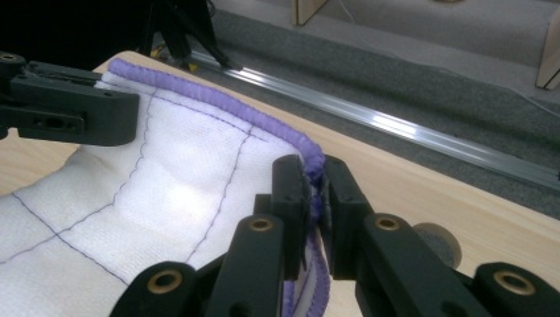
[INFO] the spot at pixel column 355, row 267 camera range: 7.4cm.
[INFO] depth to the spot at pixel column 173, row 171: 14.2cm.
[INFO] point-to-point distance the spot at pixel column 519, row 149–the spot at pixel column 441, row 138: 26.7cm.
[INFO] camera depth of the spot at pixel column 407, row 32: 148.1cm.
